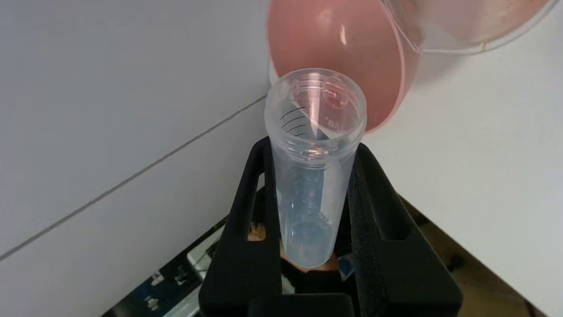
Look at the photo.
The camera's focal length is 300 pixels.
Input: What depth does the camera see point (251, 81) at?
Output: 445 mm
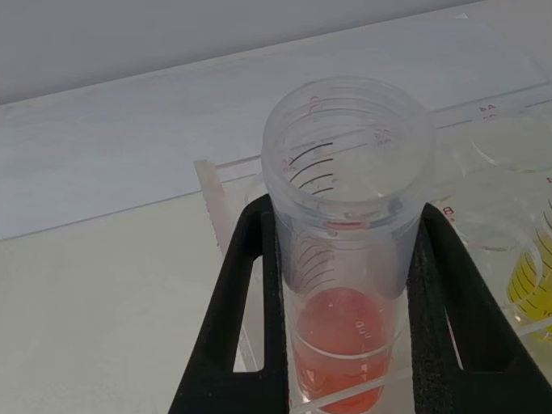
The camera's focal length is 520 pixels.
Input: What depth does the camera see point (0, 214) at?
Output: 260 mm
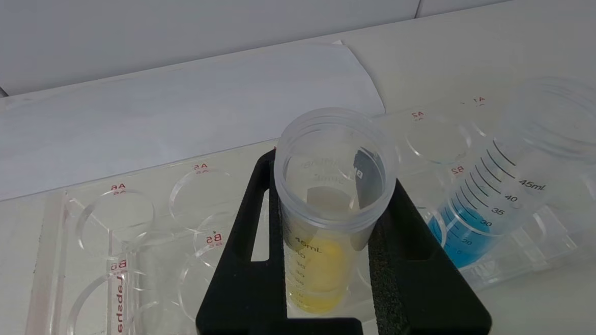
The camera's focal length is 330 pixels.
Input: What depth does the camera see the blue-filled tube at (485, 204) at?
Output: 117 mm
